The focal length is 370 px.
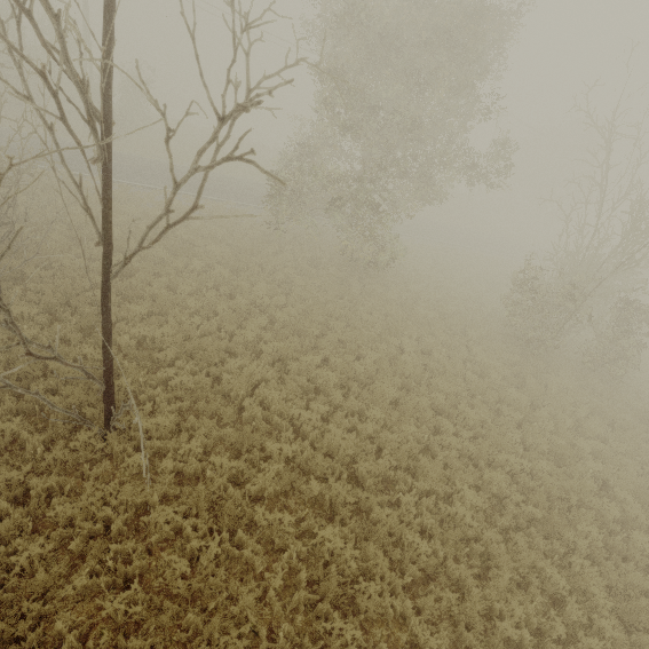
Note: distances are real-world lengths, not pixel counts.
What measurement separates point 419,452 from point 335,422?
95.4 inches

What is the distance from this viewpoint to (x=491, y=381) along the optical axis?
1389cm

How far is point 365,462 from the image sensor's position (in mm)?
8418

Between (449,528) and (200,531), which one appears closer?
(200,531)

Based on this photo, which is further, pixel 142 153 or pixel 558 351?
pixel 142 153

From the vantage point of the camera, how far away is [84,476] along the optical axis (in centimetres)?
697

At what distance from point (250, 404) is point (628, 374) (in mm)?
18068

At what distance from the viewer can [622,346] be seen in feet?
50.3

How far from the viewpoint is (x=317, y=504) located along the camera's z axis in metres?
7.86

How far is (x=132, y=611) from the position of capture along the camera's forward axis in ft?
17.3

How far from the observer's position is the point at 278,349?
11352mm

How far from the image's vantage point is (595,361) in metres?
16.1

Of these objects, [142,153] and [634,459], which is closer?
[634,459]

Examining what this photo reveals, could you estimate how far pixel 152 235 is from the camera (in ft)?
50.4

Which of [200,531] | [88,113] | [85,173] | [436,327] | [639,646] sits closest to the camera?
[88,113]

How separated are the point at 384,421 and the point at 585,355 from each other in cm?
1162

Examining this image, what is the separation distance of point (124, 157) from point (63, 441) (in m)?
23.6

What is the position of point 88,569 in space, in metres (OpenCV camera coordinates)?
(-3.32, 3.45, 5.39)

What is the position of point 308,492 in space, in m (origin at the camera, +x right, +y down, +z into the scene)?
(-0.33, 3.50, 7.82)

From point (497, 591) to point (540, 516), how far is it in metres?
2.40

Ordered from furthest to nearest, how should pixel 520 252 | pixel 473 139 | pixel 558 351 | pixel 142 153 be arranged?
pixel 473 139, pixel 520 252, pixel 142 153, pixel 558 351

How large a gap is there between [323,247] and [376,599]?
650 inches

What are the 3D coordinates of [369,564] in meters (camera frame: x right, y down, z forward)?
(0.81, 4.32, 6.79)
